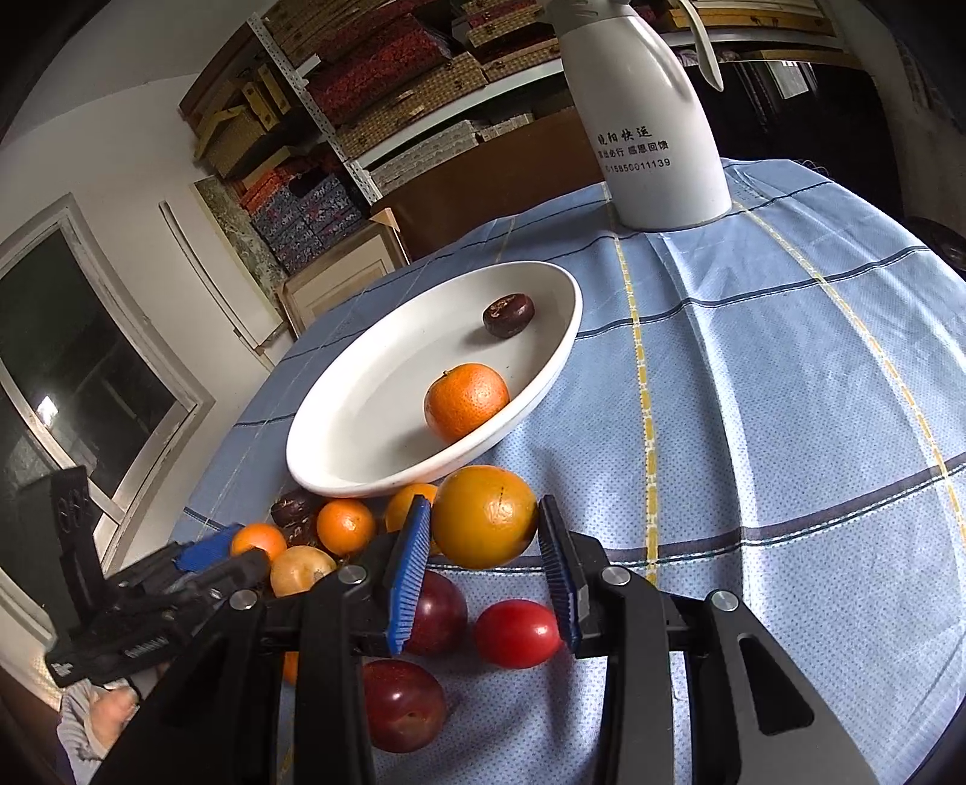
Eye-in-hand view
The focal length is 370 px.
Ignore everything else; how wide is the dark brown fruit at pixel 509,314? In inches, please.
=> 1.7 inches
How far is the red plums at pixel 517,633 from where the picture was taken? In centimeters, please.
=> 11.3 centimeters
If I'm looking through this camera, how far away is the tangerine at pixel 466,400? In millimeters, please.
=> 184 millimeters
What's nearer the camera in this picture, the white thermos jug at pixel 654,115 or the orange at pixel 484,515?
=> The orange
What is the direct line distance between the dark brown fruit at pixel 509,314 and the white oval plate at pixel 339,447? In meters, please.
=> 0.172 meters
